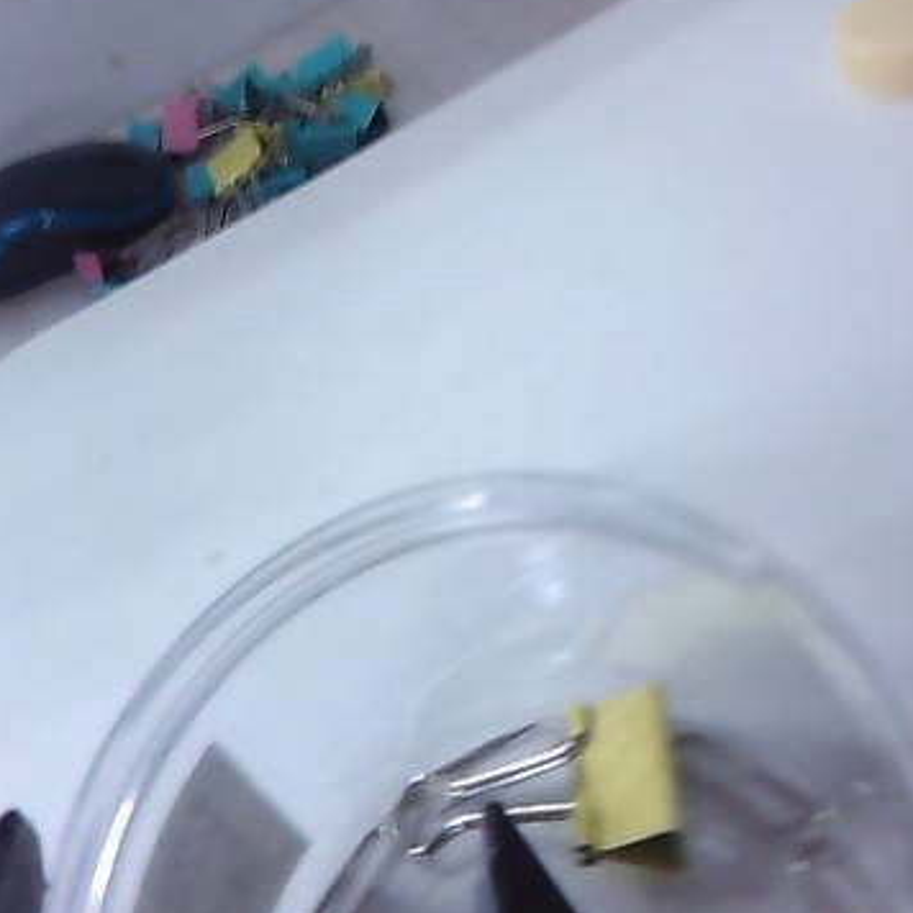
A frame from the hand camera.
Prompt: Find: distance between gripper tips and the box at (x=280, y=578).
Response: 6.9 cm

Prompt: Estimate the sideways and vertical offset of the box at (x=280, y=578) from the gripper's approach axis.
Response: left 0.6 cm; down 2.9 cm

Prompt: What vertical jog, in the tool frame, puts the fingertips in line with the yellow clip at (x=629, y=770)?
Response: down 6.6 cm

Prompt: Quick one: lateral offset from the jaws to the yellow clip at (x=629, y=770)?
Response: right 4.7 cm

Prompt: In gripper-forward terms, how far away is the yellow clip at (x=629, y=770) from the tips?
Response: 6.0 cm

